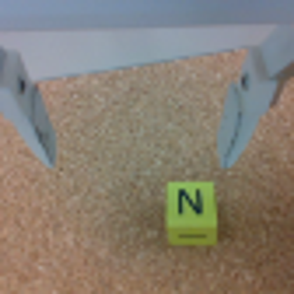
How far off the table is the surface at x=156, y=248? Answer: 0.000 m
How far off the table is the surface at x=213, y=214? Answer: 0.033 m
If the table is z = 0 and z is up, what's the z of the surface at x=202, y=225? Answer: 0.032 m
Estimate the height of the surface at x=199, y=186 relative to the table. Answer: 0.034 m
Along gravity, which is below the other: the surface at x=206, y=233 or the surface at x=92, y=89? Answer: The surface at x=92, y=89
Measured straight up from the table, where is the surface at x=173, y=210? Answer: 0.034 m
